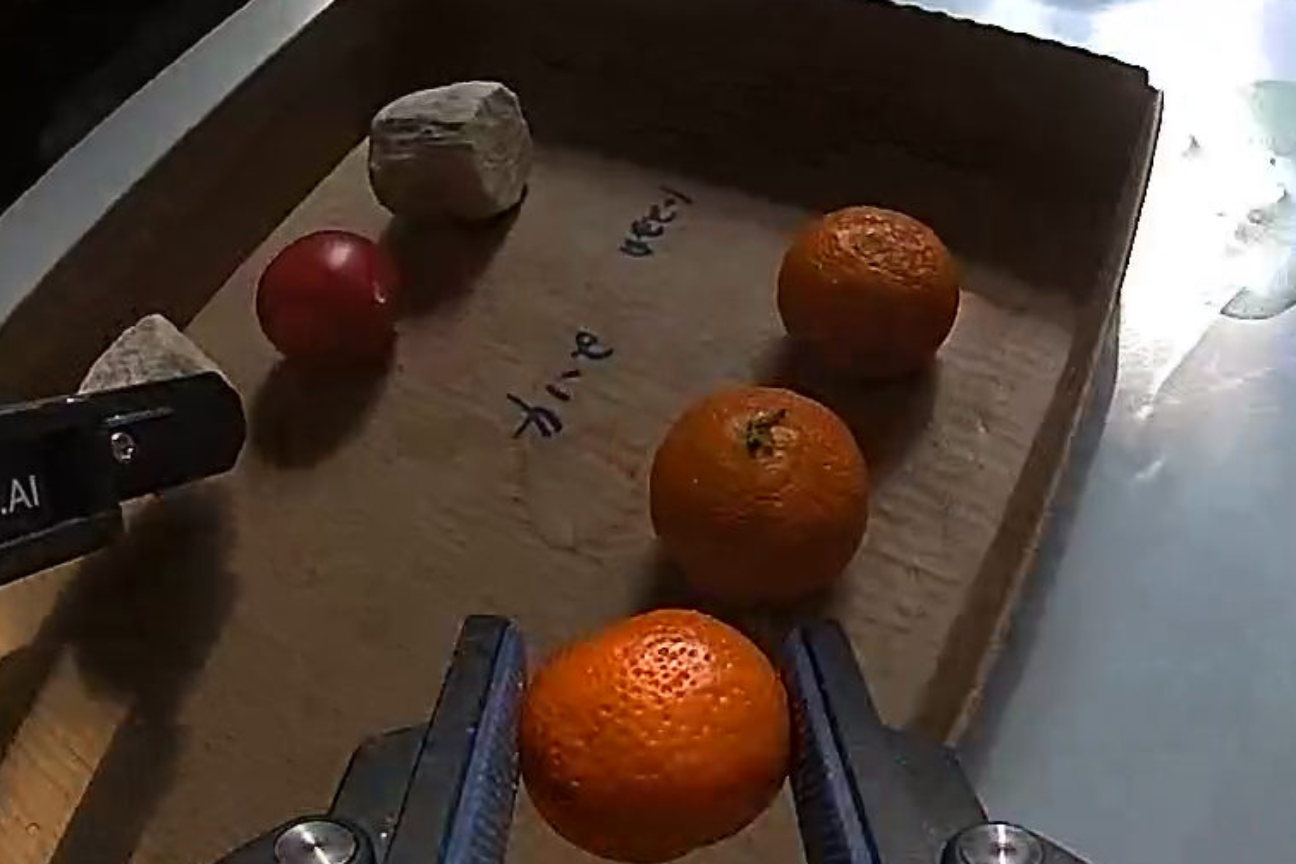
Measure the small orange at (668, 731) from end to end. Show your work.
Actual size ~ 2.8 cm
Opposite edges: (528, 788), (782, 686)
Size in the image = sqrt((782 - 528)**2 + (788 - 686)**2) = 274 px
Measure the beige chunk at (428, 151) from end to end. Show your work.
Actual size ~ 3.8 cm
Opposite edges: (368, 151), (531, 151)
Size in the image = 531 - 368 = 163 px
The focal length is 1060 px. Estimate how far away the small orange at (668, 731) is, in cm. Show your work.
Distance = focal length * actual size / size in the image = 1060 * 2.8 / 274 = 10.8 cm
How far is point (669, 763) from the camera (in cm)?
9.7
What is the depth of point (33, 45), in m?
0.845
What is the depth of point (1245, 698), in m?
0.147
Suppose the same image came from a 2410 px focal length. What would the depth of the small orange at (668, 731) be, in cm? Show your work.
Distance = focal length * actual size / size in the image = 2410 * 2.8 / 274 = 24.6 cm
